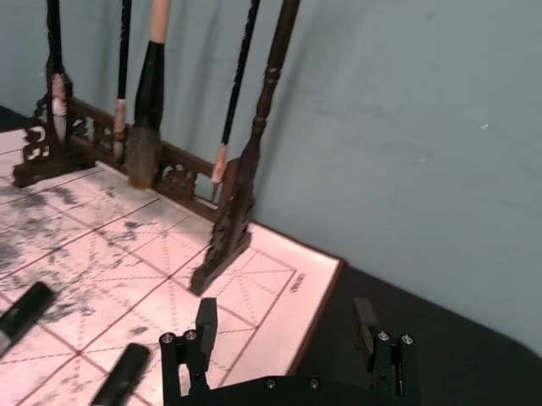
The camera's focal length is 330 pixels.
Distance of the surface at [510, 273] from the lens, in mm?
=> 376 mm
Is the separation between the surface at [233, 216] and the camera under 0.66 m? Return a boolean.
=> True
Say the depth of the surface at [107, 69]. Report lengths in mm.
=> 447 mm
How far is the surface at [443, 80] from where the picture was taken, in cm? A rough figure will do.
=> 33 cm
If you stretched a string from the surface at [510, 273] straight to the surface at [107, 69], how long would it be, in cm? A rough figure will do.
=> 56 cm
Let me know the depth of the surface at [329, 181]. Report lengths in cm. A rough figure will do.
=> 41 cm
